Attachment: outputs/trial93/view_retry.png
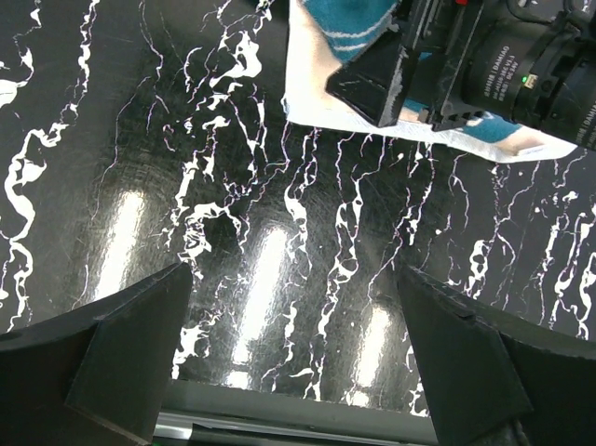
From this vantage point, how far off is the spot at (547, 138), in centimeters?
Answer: 37.8 cm.
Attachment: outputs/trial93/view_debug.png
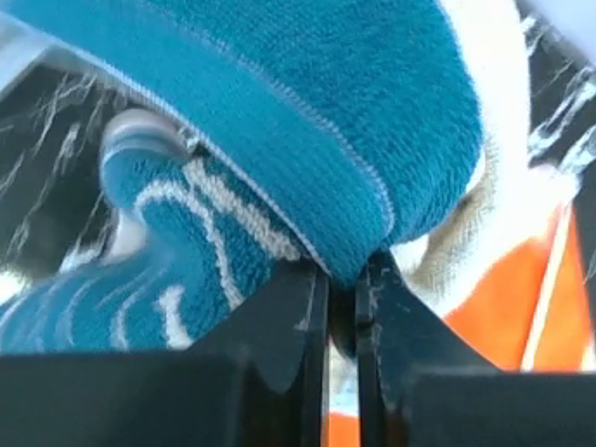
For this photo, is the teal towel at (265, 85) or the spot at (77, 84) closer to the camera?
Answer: The teal towel at (265, 85).
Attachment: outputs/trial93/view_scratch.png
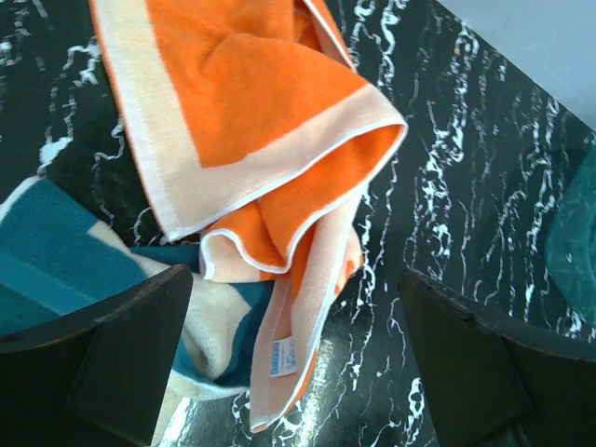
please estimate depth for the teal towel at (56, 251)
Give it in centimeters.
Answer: 24.2 cm.
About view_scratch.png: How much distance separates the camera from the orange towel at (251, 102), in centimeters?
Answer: 32.3 cm.
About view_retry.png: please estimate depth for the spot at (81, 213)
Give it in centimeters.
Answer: 29.1 cm.
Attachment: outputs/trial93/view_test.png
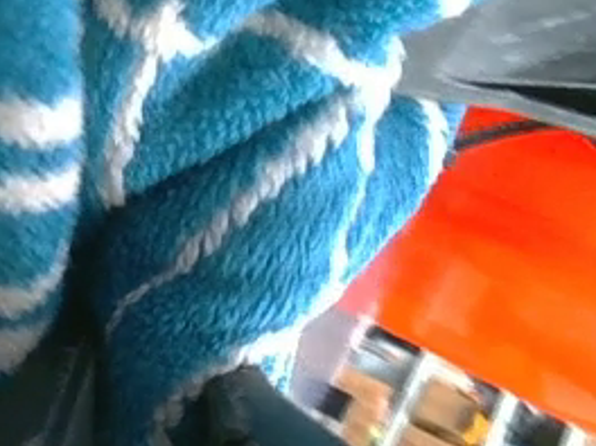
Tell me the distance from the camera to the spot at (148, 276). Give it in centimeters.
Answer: 11.2 cm.
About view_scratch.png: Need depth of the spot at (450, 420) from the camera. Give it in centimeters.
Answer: 10.0 cm.
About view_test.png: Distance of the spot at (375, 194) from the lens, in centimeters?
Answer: 12.7 cm.
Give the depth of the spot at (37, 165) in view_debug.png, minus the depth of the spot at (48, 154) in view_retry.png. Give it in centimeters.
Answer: 17.9 cm.
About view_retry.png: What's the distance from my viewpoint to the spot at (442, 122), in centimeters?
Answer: 25.2 cm.
